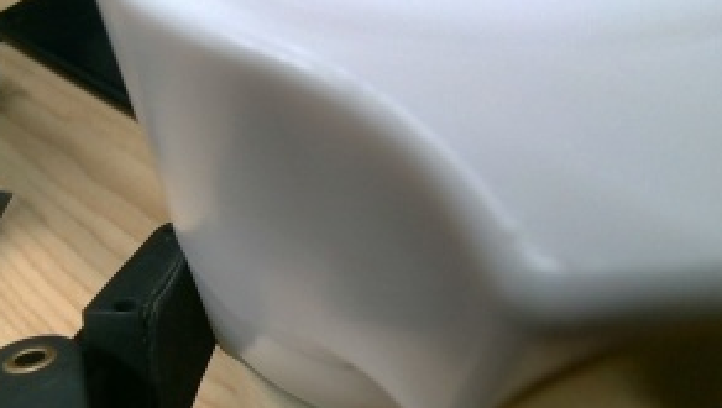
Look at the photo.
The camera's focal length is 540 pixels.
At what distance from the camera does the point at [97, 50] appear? About 25 cm from the camera.
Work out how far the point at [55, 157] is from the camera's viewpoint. It's roughly 22 cm from the lens.
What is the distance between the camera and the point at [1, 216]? Around 19 cm.
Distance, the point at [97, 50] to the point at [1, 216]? 10 cm
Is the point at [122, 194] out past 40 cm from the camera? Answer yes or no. No
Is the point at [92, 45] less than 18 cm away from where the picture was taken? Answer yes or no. No
